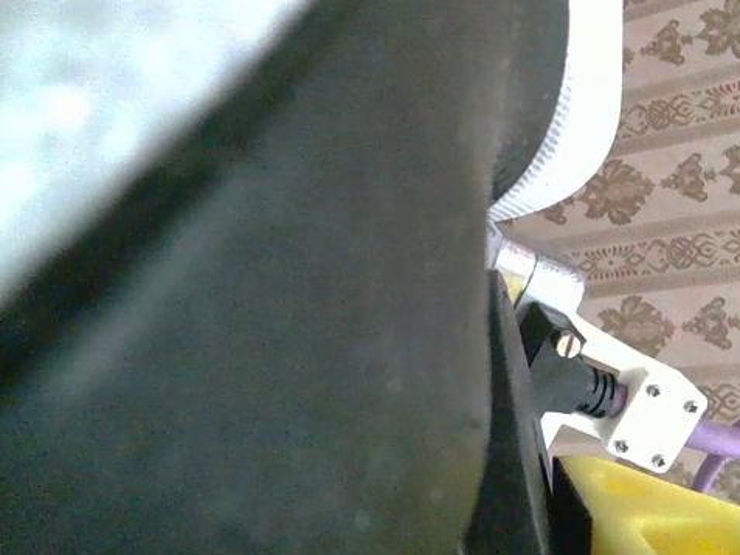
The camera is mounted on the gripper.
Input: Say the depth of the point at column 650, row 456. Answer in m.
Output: Approximately 0.126 m.
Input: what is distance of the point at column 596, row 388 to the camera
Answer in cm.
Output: Approximately 12.6 cm.
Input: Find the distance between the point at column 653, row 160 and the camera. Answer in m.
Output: Approximately 0.575 m.
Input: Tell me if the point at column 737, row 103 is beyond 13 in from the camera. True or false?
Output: True.
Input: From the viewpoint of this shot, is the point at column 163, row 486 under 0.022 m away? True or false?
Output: False.
